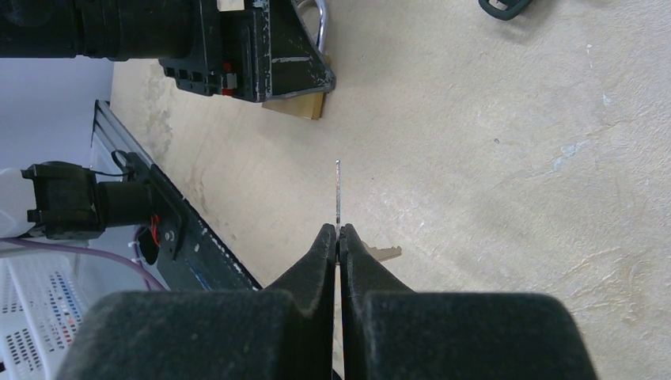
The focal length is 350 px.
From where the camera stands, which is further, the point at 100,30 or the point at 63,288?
the point at 63,288

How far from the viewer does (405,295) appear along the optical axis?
34 millimetres

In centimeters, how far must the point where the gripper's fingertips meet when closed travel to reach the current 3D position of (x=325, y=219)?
13.9

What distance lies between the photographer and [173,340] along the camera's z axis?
0.103ft

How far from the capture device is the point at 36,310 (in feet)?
2.02

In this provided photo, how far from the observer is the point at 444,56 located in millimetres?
214

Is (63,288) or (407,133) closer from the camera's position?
(407,133)

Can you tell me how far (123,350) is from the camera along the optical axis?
31 millimetres

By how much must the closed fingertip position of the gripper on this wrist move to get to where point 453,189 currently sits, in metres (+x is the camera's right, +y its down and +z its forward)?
(0.071, -0.019, 0.066)

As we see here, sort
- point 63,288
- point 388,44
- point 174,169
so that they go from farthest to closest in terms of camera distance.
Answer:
point 63,288
point 174,169
point 388,44

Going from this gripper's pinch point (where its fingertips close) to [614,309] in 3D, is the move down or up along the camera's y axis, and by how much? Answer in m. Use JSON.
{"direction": "down", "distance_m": 0.041}

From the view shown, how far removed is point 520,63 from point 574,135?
4.8 cm

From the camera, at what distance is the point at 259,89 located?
0.672ft

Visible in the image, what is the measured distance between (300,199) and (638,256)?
0.23m

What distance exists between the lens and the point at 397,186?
24.2cm

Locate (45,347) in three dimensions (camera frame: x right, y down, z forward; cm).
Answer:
(-49.5, 25.3, 56.7)

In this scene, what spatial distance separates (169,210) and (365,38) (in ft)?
1.13

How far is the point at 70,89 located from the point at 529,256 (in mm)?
749

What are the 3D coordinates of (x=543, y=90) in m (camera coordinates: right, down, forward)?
(0.107, -0.056, 0.181)

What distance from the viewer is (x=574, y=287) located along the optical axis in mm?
177

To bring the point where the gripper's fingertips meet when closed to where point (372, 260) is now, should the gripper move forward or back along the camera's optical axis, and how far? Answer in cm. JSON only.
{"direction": "back", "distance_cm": 4.8}

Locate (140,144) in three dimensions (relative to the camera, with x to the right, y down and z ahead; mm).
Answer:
(-316, -80, 535)

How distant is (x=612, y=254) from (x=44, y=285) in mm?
904

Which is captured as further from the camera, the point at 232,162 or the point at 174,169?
the point at 174,169

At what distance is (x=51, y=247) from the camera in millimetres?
392

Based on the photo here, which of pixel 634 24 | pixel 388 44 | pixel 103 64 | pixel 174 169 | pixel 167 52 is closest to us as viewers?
pixel 634 24

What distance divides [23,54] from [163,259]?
37.0cm
